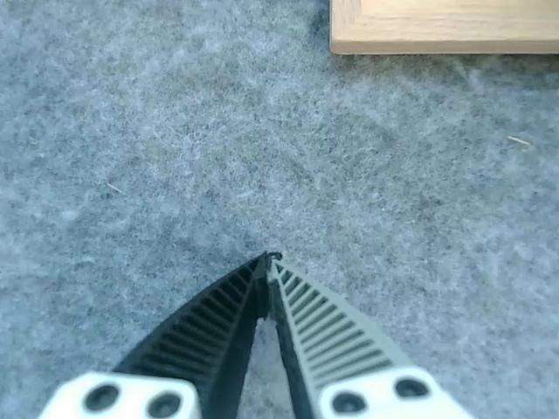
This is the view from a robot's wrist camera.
How far apart, point to point, are the surface at (461, 223) and the surface at (46, 195)?
Around 14.2 centimetres.
Determine the distance from the surface at (297, 301) to the surface at (76, 225).
Around 8.5 centimetres.
the depth at the surface at (199, 278)?
Around 13.3 centimetres.
Estimate how far from the lens the surface at (455, 213) is.
Around 13.0 centimetres.
Range to the surface at (297, 301)?
Around 10.2 centimetres.
Q: distance between the surface at (199, 278) and the surface at (455, 213)?
Around 8.8 centimetres.
Judge whether the surface at (46, 195) lies more than 30 centimetres away from the camera. (Y/N)
N.
